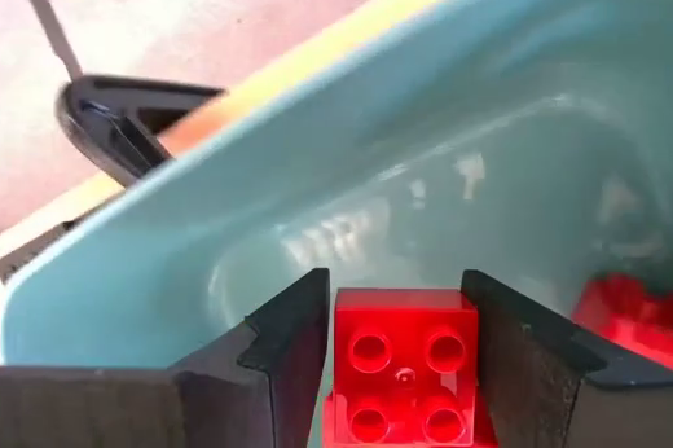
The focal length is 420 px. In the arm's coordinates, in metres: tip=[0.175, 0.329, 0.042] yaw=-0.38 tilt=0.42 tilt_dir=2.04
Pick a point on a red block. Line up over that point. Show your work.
Red block: at (404, 365)
Going straight down, the gripper lands at: (395, 292)
Error right in the picture ≈ 0.006 m
Error up in the picture ≈ -0.010 m
Picture right, in the arm's axes = (cos(yaw), sin(yaw)) = (cos(-0.38), sin(-0.38)) = (0.929, -0.371)
Picture up, in the arm's axes = (-sin(yaw), cos(yaw)) = (0.371, 0.929)
Move = error right · picture right + error up · picture up = 0.006 · (0.929, -0.371) + (-0.010) · (0.371, 0.929) = (0.002, -0.012) m
Target = tip + move = (0.175, 0.329) + (0.002, -0.012) = (0.177, 0.317) m
Distance to move = √(0.002² + (-0.012)²) = 0.012 m
Lined up already (within 0.02 m)? 0.012 < 0.02, so yes
